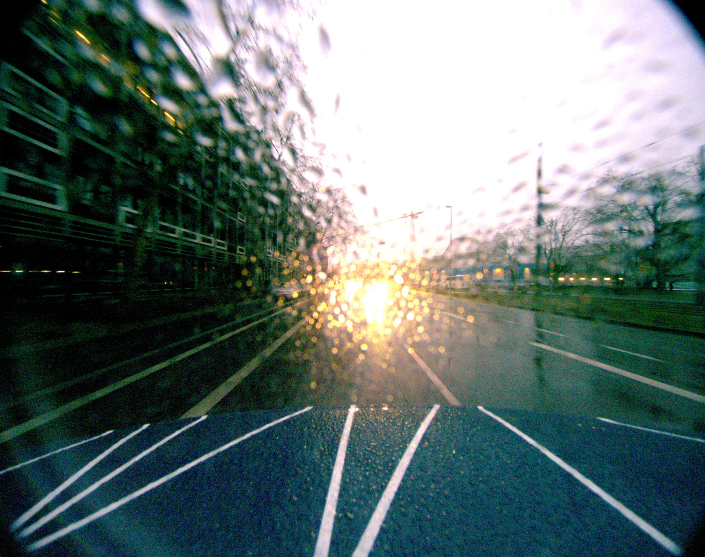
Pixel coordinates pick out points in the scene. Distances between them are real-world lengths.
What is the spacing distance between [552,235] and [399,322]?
5286cm

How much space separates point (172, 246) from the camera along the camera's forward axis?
64.3 ft

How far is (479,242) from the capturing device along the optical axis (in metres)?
20.1

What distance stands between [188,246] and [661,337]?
2599 centimetres

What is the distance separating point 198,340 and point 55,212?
35.2ft

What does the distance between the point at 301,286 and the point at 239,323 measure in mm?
12642

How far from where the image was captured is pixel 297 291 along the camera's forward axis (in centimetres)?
2083

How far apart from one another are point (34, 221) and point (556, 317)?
23.3 metres

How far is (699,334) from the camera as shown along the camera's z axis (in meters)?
7.47

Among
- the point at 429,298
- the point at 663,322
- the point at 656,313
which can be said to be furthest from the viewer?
the point at 429,298

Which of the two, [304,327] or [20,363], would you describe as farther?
[304,327]

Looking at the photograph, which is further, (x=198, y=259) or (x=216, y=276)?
(x=216, y=276)

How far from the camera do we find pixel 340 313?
40.8ft

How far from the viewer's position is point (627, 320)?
33.2 ft

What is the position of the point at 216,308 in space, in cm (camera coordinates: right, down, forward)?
(-746, 150, 1346)

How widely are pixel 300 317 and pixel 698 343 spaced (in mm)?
12293

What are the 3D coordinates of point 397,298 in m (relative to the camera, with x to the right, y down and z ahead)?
(4.12, 1.61, 23.57)

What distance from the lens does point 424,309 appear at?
1484 cm

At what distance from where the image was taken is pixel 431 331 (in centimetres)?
844

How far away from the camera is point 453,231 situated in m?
24.3

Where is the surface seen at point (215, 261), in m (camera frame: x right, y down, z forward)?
(-13.34, -1.87, 23.86)

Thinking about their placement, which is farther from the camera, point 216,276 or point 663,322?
point 216,276

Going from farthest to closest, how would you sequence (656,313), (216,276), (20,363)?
(216,276) → (656,313) → (20,363)
